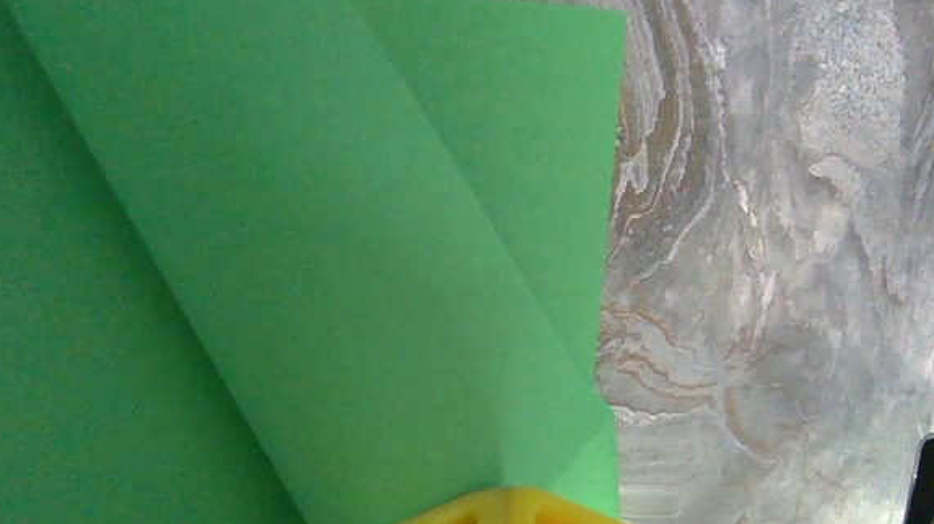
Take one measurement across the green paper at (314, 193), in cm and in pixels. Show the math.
Physical span ≈ 3.1 cm
Opposite edges: (166, 279), (430, 126)
Span in pixels = sqrt((430 - 166)^2 + (279 - 126)^2) = 305 px
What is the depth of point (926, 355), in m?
0.291
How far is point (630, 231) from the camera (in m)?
0.116
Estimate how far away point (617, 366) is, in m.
0.123
